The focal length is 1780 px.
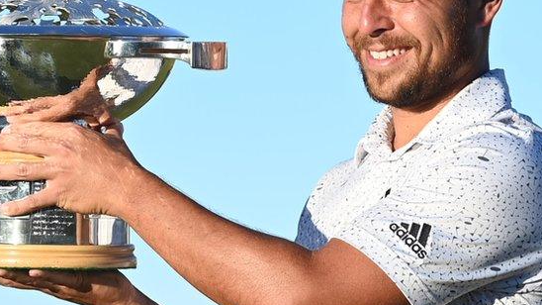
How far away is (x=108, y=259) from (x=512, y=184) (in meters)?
1.03

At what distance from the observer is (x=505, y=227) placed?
4069 millimetres

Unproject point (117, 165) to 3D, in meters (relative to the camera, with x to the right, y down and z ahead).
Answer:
(-0.35, 0.03, 3.99)

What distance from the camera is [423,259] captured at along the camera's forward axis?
3.98 meters

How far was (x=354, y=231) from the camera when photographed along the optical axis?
158 inches

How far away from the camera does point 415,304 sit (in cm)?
399

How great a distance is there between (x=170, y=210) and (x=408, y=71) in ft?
2.55

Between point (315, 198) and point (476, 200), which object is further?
point (315, 198)

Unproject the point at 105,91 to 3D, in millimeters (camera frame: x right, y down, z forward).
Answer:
(-411, -151, 4415)

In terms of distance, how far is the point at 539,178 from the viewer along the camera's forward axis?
4141mm

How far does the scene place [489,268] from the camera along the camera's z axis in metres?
4.08

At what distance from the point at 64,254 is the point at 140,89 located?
0.49 m

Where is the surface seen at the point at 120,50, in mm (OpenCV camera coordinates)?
(-368, -250, 4346)

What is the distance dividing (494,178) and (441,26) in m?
0.49

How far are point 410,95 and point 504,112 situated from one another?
0.81 ft

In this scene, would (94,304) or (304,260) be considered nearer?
(304,260)

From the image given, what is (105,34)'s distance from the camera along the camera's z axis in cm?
436

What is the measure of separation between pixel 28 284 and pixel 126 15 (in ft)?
2.38

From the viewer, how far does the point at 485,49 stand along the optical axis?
179 inches

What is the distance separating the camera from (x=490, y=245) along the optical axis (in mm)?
4052
